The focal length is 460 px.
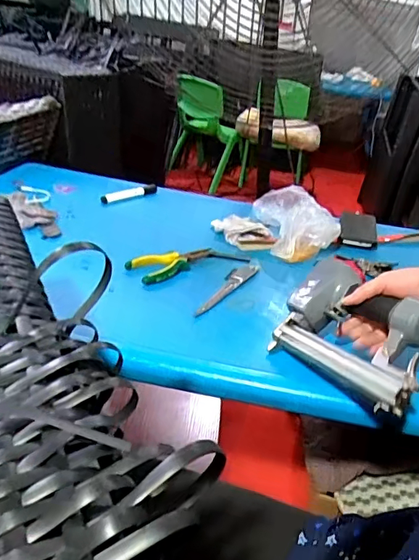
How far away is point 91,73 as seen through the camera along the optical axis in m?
1.319

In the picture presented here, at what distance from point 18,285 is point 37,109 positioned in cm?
94.2

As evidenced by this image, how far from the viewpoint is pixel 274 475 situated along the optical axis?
108.5cm

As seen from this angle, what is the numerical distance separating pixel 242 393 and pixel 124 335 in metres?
0.177

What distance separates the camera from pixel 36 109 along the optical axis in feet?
3.932

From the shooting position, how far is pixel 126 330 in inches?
25.40

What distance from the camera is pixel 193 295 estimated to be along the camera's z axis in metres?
0.750

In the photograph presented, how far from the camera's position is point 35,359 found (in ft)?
1.011

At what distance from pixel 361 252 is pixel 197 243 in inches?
12.99

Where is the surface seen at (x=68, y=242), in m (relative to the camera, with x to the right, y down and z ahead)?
(-0.241, -0.060, 0.892)

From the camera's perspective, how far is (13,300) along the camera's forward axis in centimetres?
36.1

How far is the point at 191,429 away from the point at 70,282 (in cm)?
56.3

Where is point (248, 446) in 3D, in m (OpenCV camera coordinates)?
(0.104, 0.419, 1.119)

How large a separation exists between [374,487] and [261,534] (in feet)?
1.798

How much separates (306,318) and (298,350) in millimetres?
52

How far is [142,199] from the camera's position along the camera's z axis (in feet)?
3.532

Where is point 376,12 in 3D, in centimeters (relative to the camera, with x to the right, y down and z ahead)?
(37.5, -58.3, 101.5)

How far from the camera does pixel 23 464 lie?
241 mm
